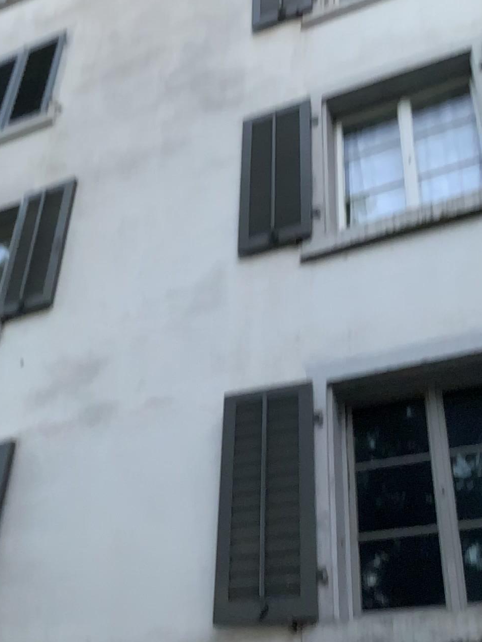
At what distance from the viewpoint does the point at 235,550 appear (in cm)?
422

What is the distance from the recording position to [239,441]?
4618 millimetres

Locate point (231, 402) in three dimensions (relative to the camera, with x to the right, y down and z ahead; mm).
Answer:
(-53, 485, 4809)

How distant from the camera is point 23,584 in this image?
487cm

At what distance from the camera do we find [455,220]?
5016 mm

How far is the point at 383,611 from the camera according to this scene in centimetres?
394

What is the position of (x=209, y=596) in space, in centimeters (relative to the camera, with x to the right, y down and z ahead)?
(-17, 145, 420)

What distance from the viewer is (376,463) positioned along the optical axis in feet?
14.8

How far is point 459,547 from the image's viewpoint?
4.02 meters

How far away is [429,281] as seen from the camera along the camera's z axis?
485 centimetres

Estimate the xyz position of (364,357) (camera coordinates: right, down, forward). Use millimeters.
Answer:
(714, 210, 4711)

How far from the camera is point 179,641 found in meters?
4.15
